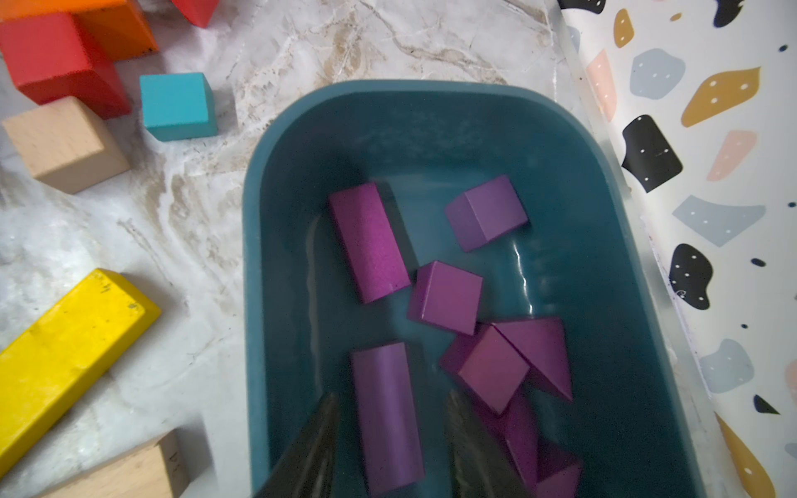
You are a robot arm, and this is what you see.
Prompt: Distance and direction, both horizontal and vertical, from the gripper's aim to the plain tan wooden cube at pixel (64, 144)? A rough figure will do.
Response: left by 15 cm, up by 7 cm

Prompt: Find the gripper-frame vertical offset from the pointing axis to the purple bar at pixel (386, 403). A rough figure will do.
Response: down by 4 cm

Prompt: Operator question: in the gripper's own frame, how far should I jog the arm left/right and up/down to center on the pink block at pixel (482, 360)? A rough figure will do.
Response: right by 4 cm, down by 2 cm

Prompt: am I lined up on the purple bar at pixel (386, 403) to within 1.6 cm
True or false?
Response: false

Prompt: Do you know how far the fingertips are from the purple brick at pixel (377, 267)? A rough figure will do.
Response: 7 cm

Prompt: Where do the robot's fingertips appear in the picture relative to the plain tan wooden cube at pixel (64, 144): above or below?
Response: below

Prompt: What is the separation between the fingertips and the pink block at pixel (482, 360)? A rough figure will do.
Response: 6 cm

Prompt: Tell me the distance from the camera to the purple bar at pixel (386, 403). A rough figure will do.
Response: 14 cm

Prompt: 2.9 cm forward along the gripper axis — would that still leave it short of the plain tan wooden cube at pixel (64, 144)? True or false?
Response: true

